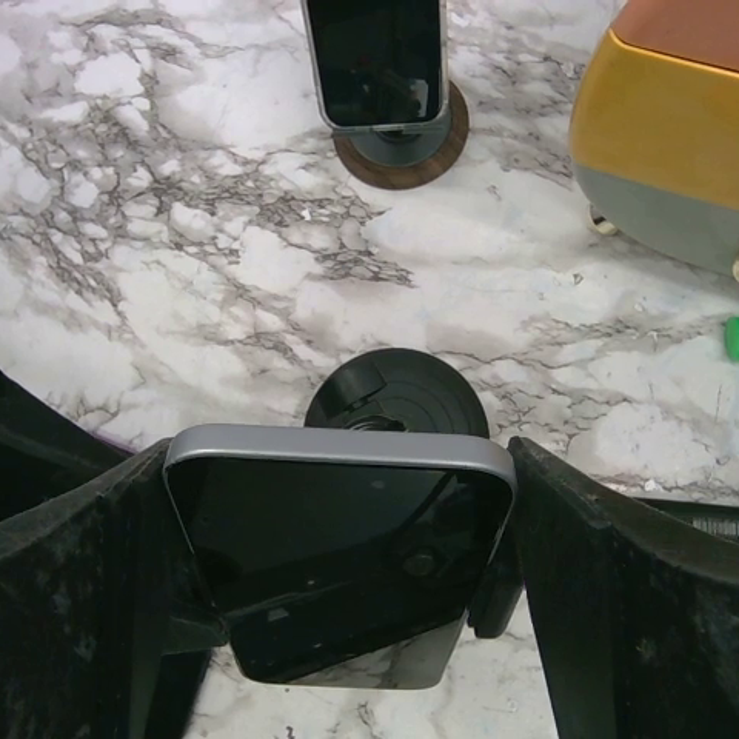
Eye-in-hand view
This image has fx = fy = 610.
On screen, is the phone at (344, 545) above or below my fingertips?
below

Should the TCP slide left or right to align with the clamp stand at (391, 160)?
right

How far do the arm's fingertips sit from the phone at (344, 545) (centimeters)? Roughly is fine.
2

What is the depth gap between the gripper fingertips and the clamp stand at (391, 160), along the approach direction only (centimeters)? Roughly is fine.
29

